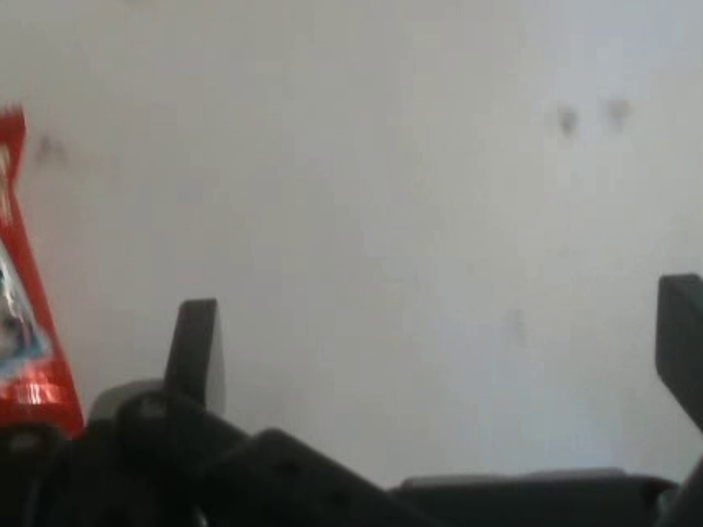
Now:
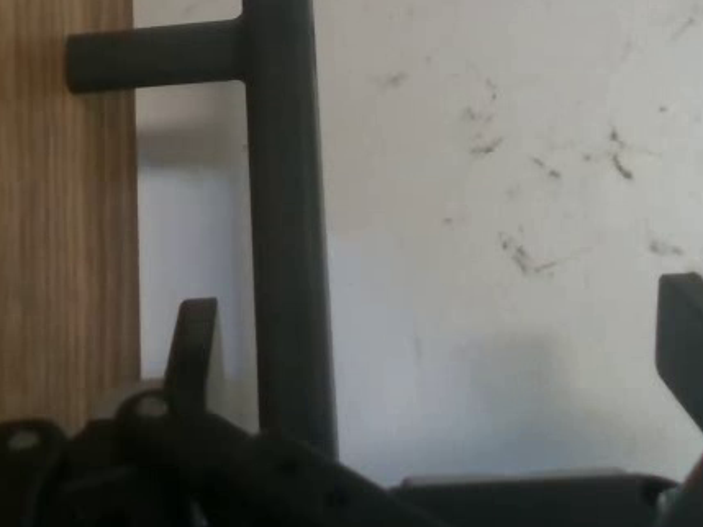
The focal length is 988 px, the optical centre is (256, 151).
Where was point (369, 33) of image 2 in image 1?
out of view
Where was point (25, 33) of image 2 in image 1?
out of view
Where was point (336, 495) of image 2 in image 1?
on the gripper
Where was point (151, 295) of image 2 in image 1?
out of view
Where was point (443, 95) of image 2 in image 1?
out of view
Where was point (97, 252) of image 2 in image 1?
out of view
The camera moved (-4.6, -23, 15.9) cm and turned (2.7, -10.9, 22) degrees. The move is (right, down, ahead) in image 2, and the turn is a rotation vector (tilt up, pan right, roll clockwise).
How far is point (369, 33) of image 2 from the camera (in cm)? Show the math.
In image 1: out of view, so can't triangulate
Depth ≈ 28.1 cm
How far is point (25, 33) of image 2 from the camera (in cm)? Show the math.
In image 1: out of view, so can't triangulate
Depth ≈ 20.0 cm
